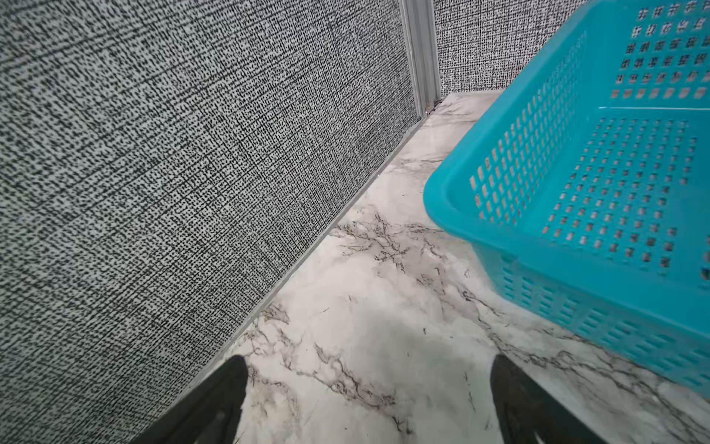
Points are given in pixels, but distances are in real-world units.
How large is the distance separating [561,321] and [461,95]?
401 mm

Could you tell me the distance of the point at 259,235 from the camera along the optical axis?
32.2 centimetres

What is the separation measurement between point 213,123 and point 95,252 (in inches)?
5.79

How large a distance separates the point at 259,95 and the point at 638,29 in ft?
1.298

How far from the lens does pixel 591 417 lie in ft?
0.440

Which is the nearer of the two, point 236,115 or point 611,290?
point 611,290

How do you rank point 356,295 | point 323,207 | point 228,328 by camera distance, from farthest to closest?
point 323,207 → point 228,328 → point 356,295

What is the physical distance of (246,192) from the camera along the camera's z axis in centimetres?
29.8

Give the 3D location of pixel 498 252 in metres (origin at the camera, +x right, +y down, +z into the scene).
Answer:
(0.060, 0.011, 0.110)

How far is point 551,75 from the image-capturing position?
8.32 inches

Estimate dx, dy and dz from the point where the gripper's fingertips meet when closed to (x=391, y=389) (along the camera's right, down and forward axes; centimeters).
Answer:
(2.0, 5.4, 7.5)

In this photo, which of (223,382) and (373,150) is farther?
(373,150)

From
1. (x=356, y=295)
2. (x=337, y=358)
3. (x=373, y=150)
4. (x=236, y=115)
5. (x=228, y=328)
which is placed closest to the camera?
(x=337, y=358)

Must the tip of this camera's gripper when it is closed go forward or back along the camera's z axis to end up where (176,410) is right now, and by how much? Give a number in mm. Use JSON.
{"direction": "back", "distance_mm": 27}

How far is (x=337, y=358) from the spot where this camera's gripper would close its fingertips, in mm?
113

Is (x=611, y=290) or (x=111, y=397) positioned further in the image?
(x=111, y=397)

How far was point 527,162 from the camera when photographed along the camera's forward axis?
212 millimetres

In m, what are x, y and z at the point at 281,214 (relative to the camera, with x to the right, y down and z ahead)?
(-0.110, -0.015, 0.341)

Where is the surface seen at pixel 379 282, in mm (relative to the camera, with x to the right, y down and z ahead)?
(17, 50, 234)

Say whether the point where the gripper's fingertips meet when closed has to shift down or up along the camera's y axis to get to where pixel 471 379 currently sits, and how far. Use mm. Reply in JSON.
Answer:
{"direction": "down", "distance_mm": 42}

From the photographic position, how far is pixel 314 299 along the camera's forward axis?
241 millimetres

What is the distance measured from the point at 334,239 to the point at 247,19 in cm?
23.5

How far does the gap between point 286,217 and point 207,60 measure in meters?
0.181

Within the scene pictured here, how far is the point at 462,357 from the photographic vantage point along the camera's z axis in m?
0.171

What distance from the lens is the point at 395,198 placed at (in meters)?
0.318

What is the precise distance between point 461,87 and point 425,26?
0.121 metres

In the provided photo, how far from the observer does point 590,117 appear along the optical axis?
0.290m
